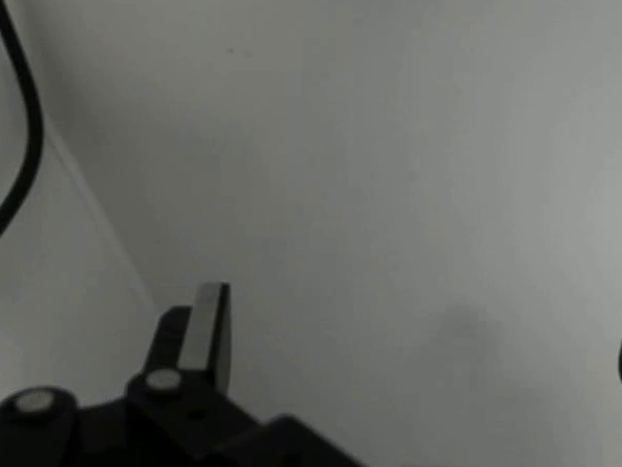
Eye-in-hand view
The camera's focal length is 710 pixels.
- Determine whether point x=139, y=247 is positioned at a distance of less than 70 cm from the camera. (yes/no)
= yes
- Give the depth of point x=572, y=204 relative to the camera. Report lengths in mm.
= 249
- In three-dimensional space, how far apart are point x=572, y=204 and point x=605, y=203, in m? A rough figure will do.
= 0.01
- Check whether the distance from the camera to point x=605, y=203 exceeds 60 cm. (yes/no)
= no
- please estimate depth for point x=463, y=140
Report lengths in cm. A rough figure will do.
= 26
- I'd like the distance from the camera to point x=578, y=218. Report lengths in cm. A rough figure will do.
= 25
